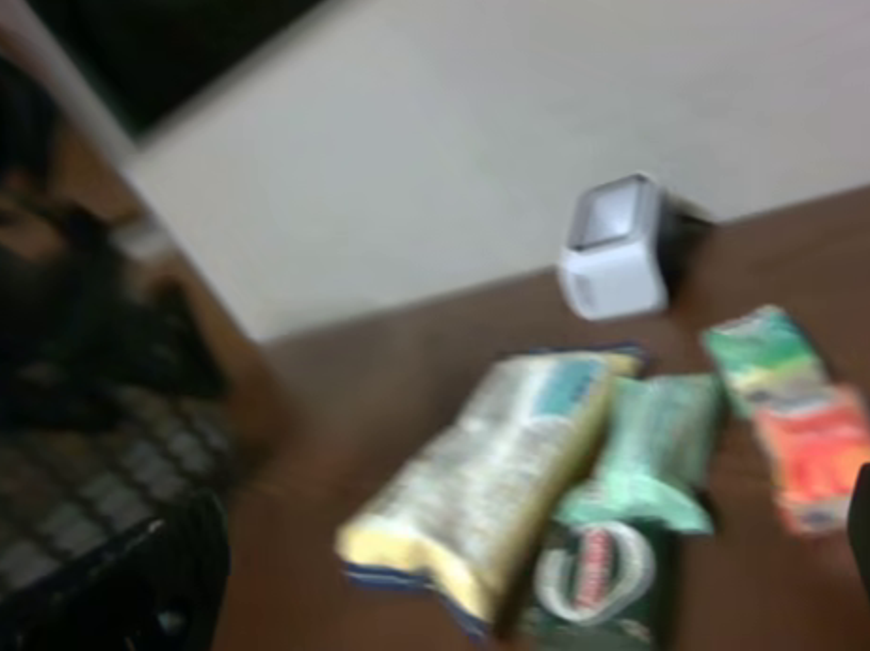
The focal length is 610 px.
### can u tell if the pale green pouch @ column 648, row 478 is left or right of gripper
I'd say right.

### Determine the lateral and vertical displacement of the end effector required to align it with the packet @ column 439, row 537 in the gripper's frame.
1.9 inches left and 7.2 inches down to line up with the packet @ column 439, row 537.

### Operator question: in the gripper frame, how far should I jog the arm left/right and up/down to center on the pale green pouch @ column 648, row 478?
To center the pale green pouch @ column 648, row 478 on the tool axis, the gripper moves 2.5 inches right and 5.5 inches down.

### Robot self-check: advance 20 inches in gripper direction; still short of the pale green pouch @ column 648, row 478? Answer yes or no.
no

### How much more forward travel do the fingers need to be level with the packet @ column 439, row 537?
7.2 inches along the approach axis.

